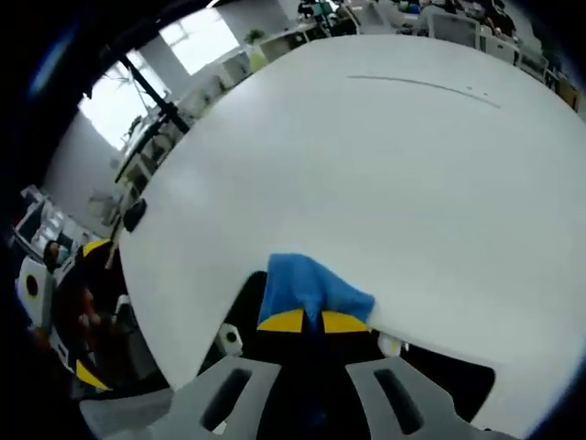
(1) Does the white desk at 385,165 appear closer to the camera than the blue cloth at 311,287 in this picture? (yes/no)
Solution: no
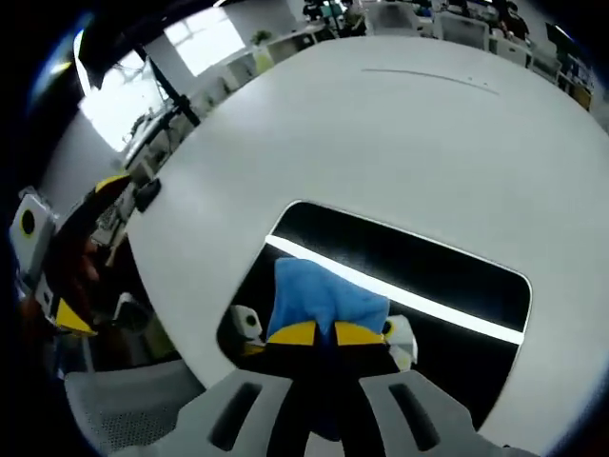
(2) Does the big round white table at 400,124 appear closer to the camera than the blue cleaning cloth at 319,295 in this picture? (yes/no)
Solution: no
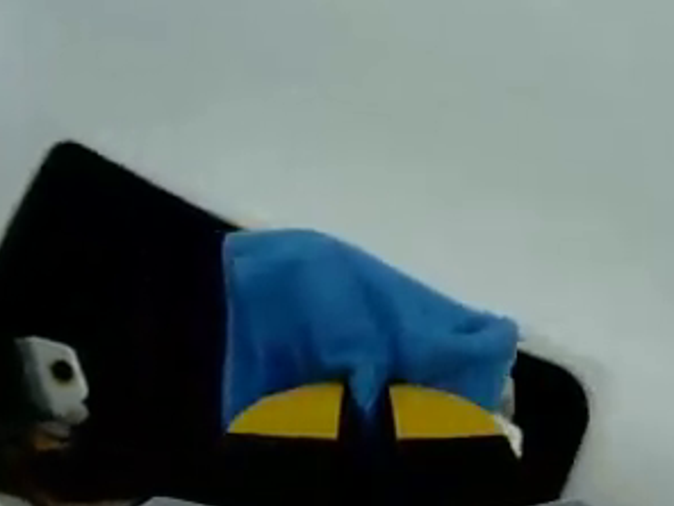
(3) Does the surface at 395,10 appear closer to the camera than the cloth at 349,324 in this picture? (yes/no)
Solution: no
